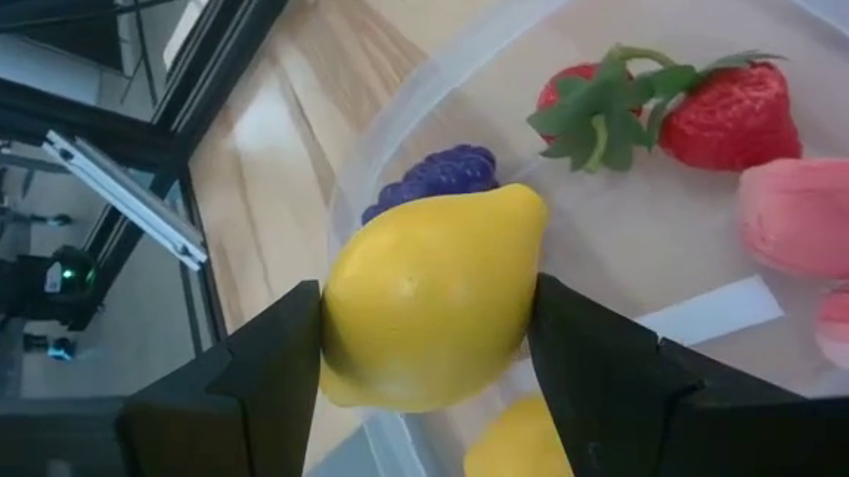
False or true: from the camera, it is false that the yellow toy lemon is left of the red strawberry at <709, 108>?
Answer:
False
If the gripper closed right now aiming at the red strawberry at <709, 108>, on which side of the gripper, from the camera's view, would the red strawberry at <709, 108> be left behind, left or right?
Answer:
Right
